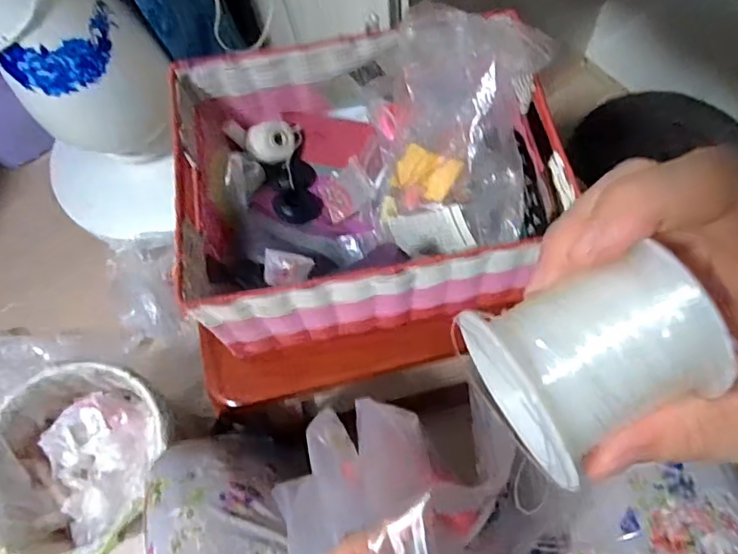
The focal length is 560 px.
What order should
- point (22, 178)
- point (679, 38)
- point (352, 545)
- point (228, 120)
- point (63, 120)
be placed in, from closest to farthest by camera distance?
point (352, 545) < point (228, 120) < point (63, 120) < point (679, 38) < point (22, 178)

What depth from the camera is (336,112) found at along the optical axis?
622mm

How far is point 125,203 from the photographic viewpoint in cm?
110.6

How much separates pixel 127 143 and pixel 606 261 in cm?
110.0

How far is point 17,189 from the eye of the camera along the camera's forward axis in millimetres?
1325

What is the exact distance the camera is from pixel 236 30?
114.3 centimetres

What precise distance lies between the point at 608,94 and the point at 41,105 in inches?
46.33

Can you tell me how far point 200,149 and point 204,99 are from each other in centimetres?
5.6

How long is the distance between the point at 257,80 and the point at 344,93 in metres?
0.092

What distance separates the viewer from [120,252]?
3.573 feet

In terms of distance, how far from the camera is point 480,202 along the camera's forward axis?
0.517m

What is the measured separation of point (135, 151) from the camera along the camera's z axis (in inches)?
42.95

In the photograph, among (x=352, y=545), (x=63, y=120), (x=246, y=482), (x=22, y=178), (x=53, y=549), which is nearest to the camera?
(x=352, y=545)

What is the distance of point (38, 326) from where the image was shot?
1272mm

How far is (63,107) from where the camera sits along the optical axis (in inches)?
37.32

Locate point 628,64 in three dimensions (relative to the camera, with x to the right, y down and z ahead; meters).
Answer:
(0.598, -0.488, 1.238)

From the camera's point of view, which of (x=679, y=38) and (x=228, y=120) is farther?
(x=679, y=38)

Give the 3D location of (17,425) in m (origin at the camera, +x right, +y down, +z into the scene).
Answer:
(-0.485, 0.205, 0.820)

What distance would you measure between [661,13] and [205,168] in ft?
3.400

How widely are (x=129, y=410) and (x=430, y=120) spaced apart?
63.8 centimetres

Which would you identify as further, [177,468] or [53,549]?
[53,549]

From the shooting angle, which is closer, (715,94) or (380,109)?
(380,109)

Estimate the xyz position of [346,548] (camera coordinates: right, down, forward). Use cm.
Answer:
(-0.9, 12.0, 25.1)
